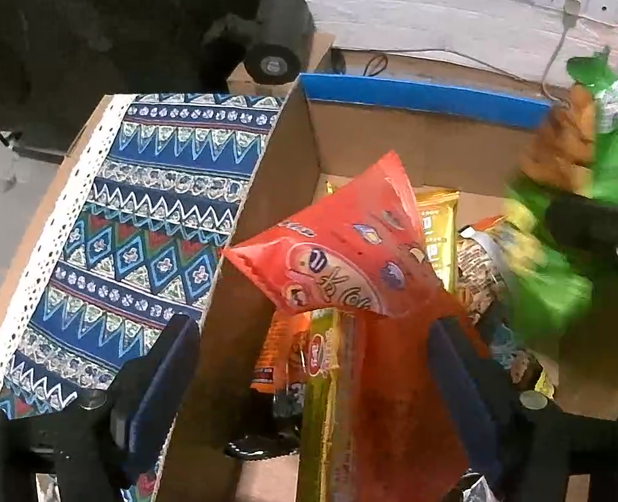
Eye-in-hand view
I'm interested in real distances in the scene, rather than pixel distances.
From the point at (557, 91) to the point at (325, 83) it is 868 millimetres.
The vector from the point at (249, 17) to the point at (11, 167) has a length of 859 millimetres.
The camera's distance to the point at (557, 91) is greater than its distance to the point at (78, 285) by 472 millimetres.
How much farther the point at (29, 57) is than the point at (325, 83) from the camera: 179 millimetres.
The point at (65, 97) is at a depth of 524 millimetres.
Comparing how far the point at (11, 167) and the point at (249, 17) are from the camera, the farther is the point at (11, 167).
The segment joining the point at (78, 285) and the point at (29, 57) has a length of 402 millimetres.
